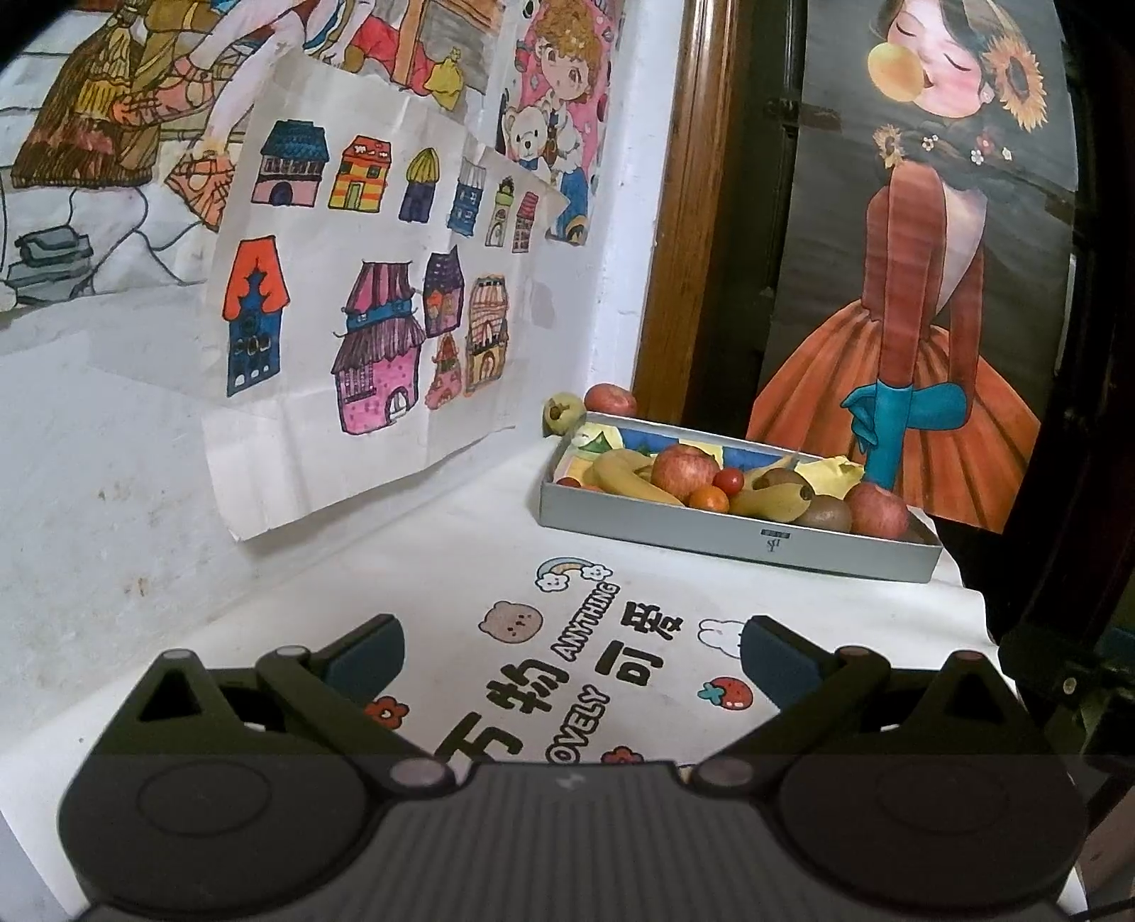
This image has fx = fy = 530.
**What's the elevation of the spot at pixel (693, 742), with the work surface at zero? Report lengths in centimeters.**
0.0 cm

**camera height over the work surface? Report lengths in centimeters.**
18.4 cm

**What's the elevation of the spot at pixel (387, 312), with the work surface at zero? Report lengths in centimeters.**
15.4 cm

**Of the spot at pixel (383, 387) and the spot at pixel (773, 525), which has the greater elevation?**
the spot at pixel (383, 387)

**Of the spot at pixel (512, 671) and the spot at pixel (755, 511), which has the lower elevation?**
the spot at pixel (512, 671)

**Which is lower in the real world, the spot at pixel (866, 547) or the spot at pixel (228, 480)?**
the spot at pixel (866, 547)

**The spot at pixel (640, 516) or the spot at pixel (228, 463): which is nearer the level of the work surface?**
the spot at pixel (640, 516)

